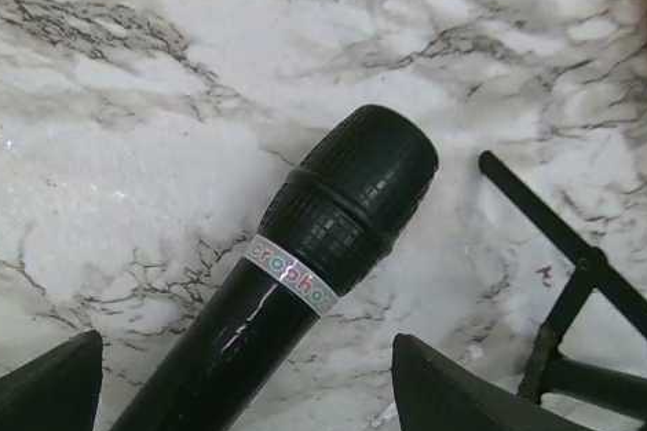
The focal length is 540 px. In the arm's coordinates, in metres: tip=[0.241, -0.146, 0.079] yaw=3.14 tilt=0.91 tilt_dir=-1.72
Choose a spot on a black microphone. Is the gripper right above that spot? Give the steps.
Black microphone: pixel (342, 208)
Where the gripper would land: (235, 337)
Gap right in the image ≈ 0.033 m
Gap up in the image ≈ 0.042 m
Image right, in the arm's axes = (cos(yaw), sin(yaw)) = (cos(3.14), sin(3.14)) = (-1.000, 0.002)
Image up, in the arm's axes = (-sin(yaw), cos(yaw)) = (-0.002, -1.000)
Move = gap right × image right + gap up × image up = 0.033 × (-1.000, 0.002) + 0.042 × (-0.002, -1.000) = (-0.033, -0.042) m
Goal = tip + move = (0.241, -0.146) + (-0.033, -0.042) = (0.208, -0.188) m
Length of the move = √((-0.033)² + (-0.042)²) = 0.053 m
Lined up (within 0.02 m)? 0.053 ≥ 0.02, so no
